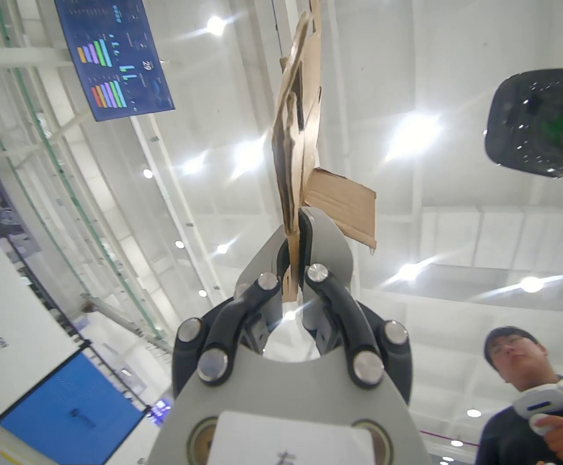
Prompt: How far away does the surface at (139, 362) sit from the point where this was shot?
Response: 4.57 metres

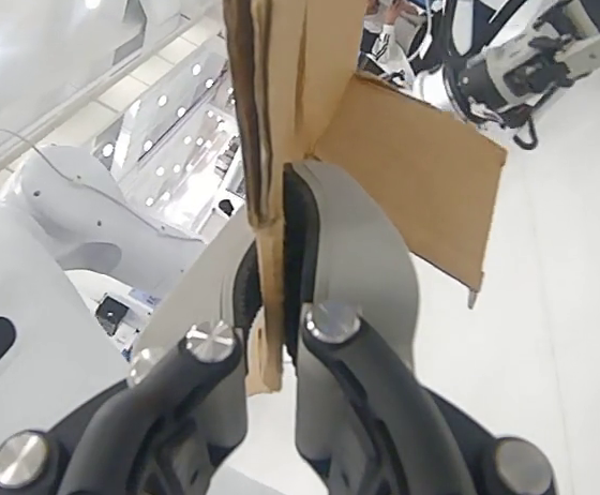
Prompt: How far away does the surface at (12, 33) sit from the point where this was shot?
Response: 4.63 metres

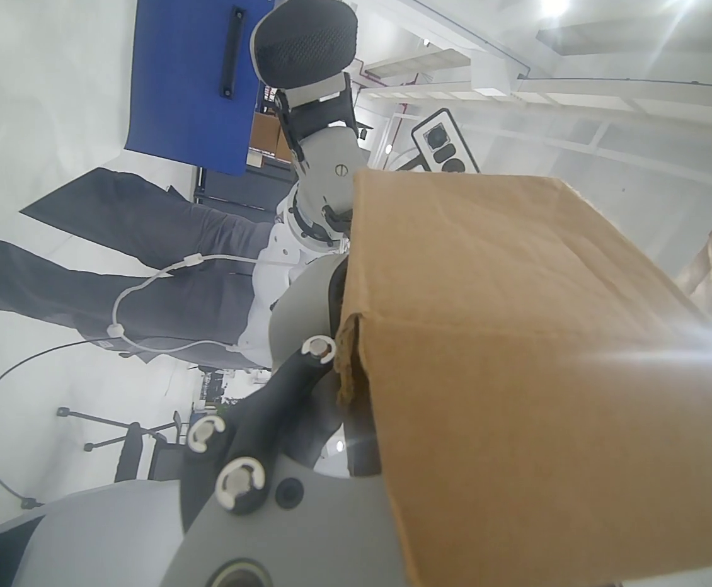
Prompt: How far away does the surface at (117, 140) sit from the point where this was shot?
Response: 0.42 metres

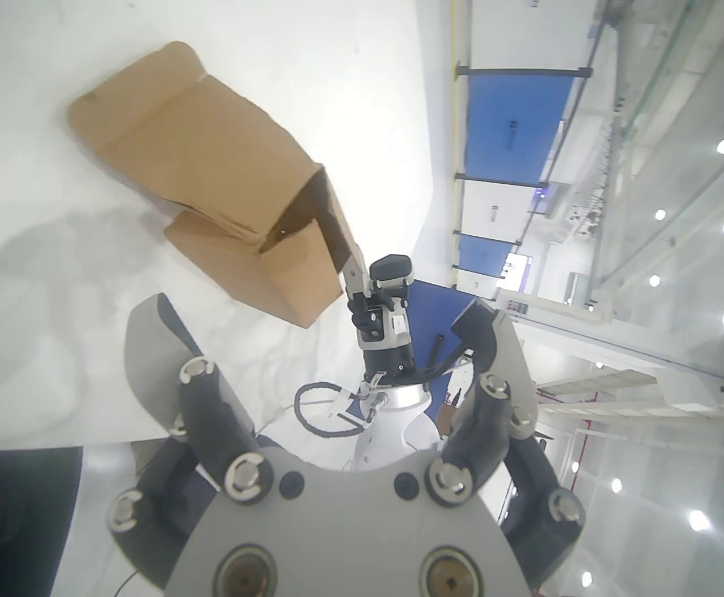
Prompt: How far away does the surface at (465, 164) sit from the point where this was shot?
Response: 3.52 metres

